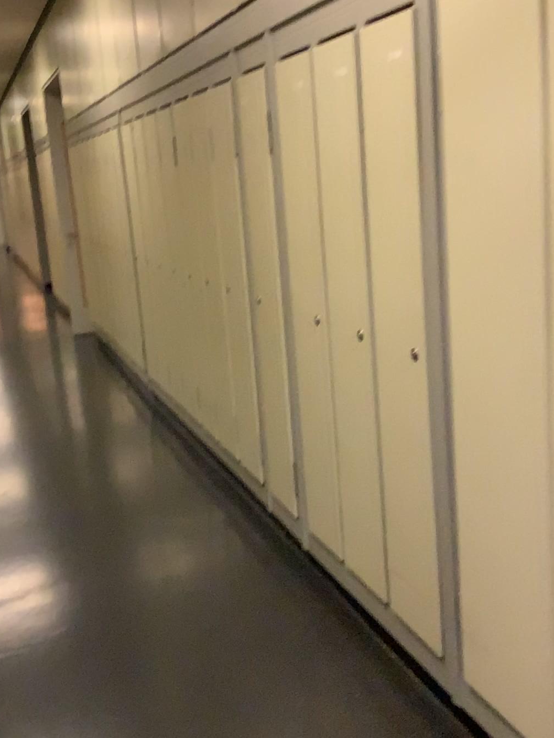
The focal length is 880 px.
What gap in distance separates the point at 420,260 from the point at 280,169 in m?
0.99

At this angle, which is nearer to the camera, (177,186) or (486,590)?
(486,590)

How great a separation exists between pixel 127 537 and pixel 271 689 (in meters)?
1.23

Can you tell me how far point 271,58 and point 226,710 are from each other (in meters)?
2.00

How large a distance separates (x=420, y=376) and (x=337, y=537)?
93cm

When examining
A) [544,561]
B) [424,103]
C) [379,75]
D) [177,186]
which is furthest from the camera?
[177,186]

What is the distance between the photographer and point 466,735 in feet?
7.26

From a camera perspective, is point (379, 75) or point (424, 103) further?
point (379, 75)

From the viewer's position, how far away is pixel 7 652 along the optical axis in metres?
2.70

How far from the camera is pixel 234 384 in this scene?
3761mm

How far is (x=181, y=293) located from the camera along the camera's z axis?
14.7 feet

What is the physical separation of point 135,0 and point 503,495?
3655 mm

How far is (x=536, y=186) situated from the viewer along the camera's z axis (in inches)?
63.1

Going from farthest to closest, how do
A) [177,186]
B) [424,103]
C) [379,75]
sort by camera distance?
[177,186] > [379,75] > [424,103]

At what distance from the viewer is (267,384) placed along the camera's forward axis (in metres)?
3.33

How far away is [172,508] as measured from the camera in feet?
12.4

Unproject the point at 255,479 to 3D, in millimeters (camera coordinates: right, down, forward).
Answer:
(-91, 462, 3694)

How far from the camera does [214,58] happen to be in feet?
11.3

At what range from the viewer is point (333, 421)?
2.76m

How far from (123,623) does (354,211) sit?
1.51 meters

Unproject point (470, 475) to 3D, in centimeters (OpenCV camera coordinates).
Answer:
(44, 24, 203)

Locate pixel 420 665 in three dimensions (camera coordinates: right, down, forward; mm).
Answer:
(392, 809, 2434)
